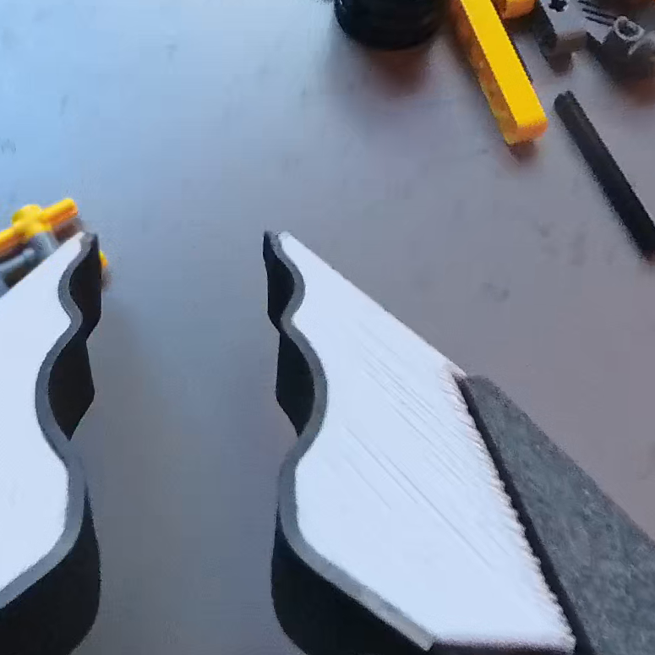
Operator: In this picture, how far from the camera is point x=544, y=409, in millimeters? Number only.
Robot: 170
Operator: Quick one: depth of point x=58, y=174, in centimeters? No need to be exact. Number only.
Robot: 16
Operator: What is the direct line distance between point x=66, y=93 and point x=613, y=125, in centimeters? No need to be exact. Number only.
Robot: 14
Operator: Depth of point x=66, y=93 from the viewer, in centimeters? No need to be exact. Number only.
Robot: 17
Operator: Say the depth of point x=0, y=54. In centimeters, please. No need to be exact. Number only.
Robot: 17
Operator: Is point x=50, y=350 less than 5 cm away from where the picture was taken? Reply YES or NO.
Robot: NO.
